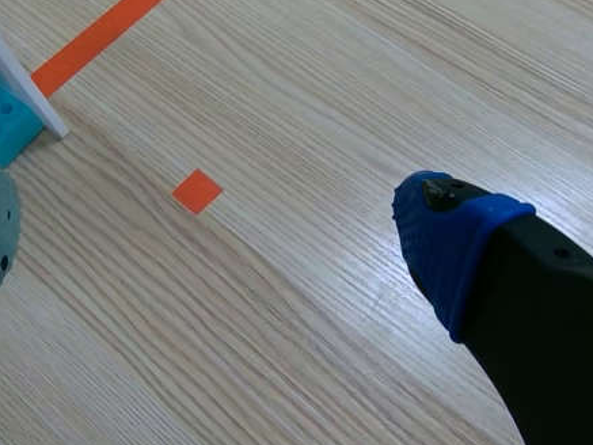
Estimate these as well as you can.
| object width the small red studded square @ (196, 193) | 2 centimetres |
